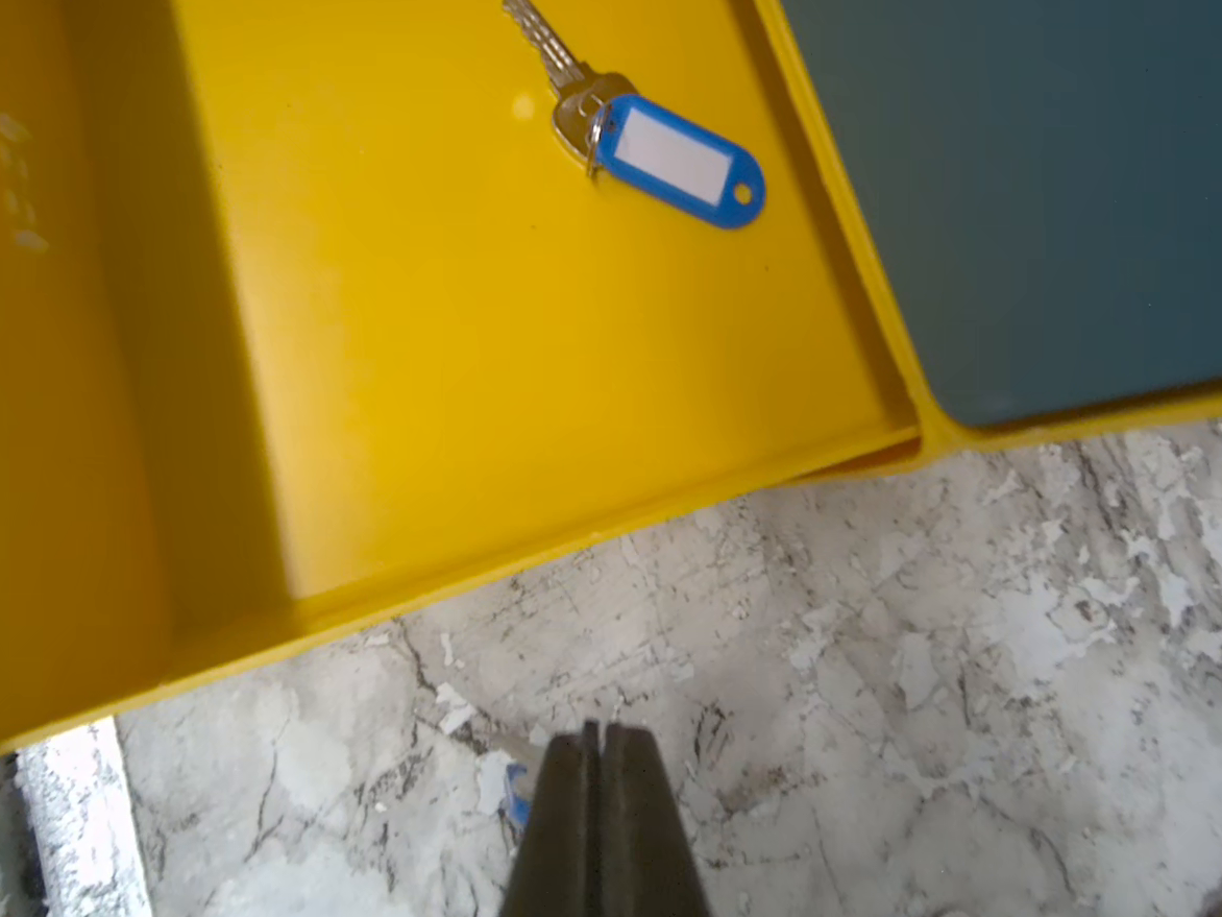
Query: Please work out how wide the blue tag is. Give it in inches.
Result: Approximately 0.8 in
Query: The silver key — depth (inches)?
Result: Approximately 7.4 in
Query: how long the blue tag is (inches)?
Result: Approximately 1.9 in
